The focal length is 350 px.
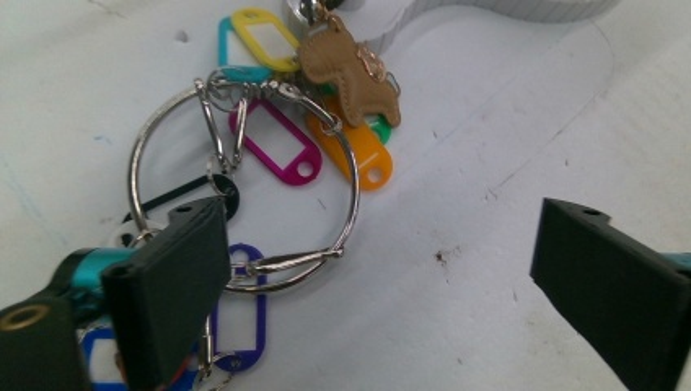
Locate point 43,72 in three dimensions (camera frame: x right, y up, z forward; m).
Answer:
(-0.127, 0.051, 0.147)

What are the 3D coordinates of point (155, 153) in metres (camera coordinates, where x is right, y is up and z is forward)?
(-0.078, 0.017, 0.146)

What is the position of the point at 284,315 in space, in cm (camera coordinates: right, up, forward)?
(-2.3, -4.8, 13.9)

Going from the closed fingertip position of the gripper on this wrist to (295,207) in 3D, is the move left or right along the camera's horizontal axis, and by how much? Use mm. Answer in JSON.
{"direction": "left", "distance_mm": 31}

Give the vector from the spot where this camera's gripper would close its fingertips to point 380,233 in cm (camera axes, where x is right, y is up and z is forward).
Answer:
(0.5, -1.0, 4.1)

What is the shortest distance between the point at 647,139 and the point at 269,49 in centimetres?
20.2

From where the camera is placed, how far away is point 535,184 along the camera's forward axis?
0.17 meters

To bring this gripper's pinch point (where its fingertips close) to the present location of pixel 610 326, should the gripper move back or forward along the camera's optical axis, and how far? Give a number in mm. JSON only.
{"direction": "back", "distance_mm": 41}

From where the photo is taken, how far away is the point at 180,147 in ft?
0.49

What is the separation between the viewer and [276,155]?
153mm

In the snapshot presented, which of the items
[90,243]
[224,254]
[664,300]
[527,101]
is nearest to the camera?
[664,300]

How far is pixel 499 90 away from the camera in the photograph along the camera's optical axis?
0.18 metres

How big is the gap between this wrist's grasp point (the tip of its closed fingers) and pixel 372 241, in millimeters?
41

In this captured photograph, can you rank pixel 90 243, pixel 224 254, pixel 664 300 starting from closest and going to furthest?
1. pixel 664 300
2. pixel 224 254
3. pixel 90 243

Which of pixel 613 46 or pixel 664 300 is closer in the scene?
pixel 664 300

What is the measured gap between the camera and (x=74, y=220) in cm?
13.6

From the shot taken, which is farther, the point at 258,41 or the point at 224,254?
the point at 258,41

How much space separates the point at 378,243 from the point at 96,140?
0.409 feet

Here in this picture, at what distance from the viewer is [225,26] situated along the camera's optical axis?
0.15 m

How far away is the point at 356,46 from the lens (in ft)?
0.50

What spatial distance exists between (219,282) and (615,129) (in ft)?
0.69

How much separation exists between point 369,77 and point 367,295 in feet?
0.31

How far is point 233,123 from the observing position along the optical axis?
5.99 inches

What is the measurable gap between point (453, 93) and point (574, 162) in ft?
0.23

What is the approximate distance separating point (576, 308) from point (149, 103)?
16.8 cm

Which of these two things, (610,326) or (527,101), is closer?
(610,326)

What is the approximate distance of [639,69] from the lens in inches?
7.88
